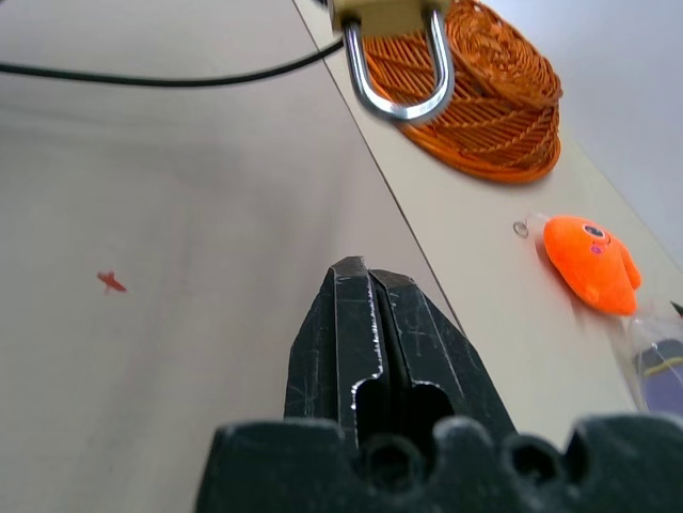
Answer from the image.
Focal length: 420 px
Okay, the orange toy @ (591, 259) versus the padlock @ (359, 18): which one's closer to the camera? the padlock
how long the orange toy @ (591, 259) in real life roughly 10.5 cm
